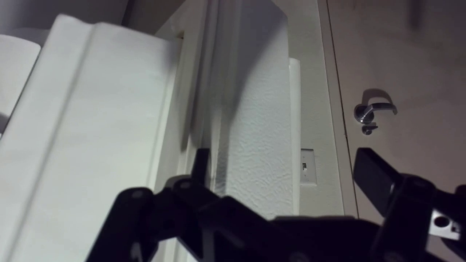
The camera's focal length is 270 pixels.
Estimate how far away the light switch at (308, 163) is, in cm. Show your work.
Real size ≈ 12.0 cm
Opposite edges: (308, 149), (308, 185)
Apparent size = 185 − 149 = 36 px
Distance = focal length × real size ÷ apparent size = 270 × 12.0 ÷ 36 = 90.0 cm
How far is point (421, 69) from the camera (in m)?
1.10
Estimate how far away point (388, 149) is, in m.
0.94
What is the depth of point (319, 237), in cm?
8.8
